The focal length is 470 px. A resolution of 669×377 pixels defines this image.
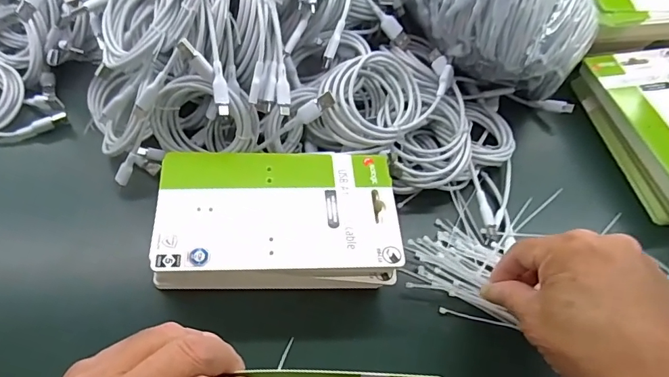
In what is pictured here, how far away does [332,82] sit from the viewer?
0.406 meters

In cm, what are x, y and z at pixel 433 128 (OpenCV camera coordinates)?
(8.9, -5.4, 46.1)

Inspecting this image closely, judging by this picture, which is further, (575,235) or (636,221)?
(636,221)

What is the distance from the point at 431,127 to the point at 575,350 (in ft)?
0.795

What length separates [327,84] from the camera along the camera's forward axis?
1.329 feet

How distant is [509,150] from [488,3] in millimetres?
138

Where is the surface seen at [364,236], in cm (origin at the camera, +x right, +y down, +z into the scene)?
(2.1, 3.6, 35.2)

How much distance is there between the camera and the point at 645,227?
461mm

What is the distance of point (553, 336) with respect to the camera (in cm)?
28.7

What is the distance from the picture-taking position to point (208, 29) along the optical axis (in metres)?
0.358

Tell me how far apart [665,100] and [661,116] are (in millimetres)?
26

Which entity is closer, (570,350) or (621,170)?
(570,350)

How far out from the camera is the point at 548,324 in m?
0.292

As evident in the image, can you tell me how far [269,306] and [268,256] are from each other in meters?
0.055

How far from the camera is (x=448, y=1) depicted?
411 mm

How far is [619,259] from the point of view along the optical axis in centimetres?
28.5

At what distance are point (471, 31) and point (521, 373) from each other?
270 millimetres

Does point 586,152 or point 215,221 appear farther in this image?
point 586,152

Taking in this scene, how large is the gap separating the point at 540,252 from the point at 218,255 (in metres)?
0.211

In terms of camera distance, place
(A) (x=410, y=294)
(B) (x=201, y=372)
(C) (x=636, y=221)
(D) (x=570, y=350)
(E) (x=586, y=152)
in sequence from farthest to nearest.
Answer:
(E) (x=586, y=152)
(C) (x=636, y=221)
(A) (x=410, y=294)
(D) (x=570, y=350)
(B) (x=201, y=372)

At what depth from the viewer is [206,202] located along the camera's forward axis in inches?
13.78

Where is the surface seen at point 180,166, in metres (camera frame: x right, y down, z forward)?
(-0.122, -0.017, 0.362)

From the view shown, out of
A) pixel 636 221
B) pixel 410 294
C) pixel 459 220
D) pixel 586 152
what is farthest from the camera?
pixel 586 152
